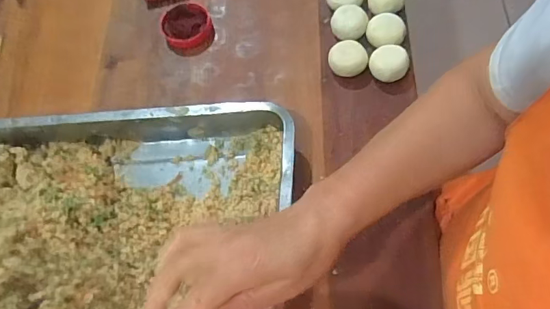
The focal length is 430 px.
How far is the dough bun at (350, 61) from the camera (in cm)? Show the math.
Edges: (327, 58), (368, 58)
Physical span ≈ 5.4 cm
Apparent span = 368 - 327 = 41 px
Distance = focal length · physical span / apparent span = 430 · 5.4 / 41 = 56.6 cm
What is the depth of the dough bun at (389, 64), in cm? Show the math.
Edges: (368, 64), (410, 64)
Physical span ≈ 5.3 cm
Apparent span = 410 - 368 = 42 px
Distance = focal length · physical span / apparent span = 430 · 5.3 / 42 = 54.3 cm
